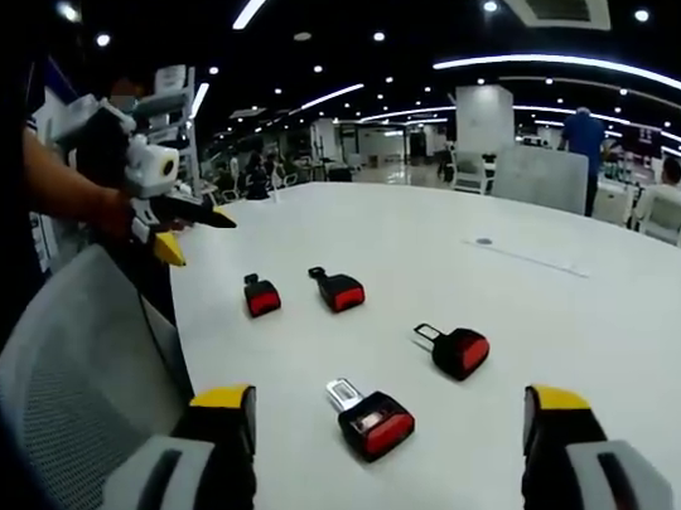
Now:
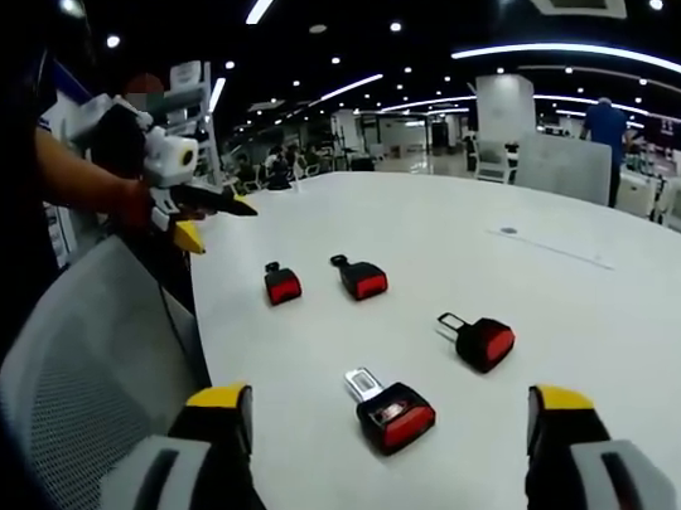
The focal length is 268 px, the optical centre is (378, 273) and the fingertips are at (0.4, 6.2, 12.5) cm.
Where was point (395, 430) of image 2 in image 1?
[376, 437]
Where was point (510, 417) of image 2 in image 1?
[487, 423]
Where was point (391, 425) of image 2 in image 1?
[372, 433]
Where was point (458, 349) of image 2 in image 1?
[434, 358]
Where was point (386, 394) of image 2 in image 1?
[366, 403]
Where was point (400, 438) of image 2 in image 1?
[381, 445]
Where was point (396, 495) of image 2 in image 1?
[380, 500]
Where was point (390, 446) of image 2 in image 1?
[372, 453]
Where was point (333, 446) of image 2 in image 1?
[317, 453]
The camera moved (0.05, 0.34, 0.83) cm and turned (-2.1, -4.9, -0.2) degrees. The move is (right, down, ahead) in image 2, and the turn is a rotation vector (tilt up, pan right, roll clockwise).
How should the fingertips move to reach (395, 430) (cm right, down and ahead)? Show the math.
In image 1: (376, 437)
Lens distortion: too large to triangulate
Depth by eye ≈ 16.5 cm
Right of the camera ≈ 1.2 cm
Down from the camera ≈ 11.0 cm
Offset = (right, down, depth) - fingertips = (1.2, 11.0, 16.5) - (0.4, 6.2, 12.5) = (0.8, 4.8, 4.0) cm
Is that point where the fingertips would close? no
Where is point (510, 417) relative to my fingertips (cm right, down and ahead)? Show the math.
In image 1: (487, 423)
Lens distortion: too large to triangulate
Depth by eye ≈ 18.1 cm
Right of the camera ≈ 11.0 cm
Down from the camera ≈ 12.1 cm
Offset = (right, down, depth) - fingertips = (11.0, 12.1, 18.1) - (0.4, 6.2, 12.5) = (10.6, 5.9, 5.6) cm
Is that point where the fingertips would close? no
